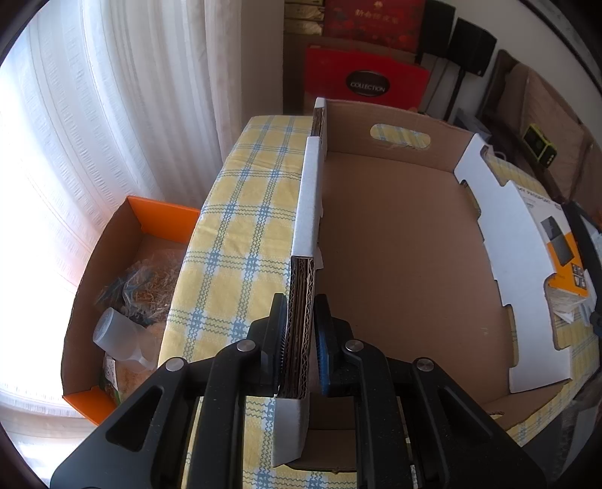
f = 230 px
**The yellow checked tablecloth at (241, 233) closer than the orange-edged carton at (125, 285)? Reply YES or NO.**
YES

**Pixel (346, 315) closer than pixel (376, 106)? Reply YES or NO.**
YES

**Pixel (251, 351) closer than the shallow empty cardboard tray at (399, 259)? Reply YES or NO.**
YES

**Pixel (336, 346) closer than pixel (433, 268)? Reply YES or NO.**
YES

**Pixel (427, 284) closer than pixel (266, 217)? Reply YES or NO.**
YES

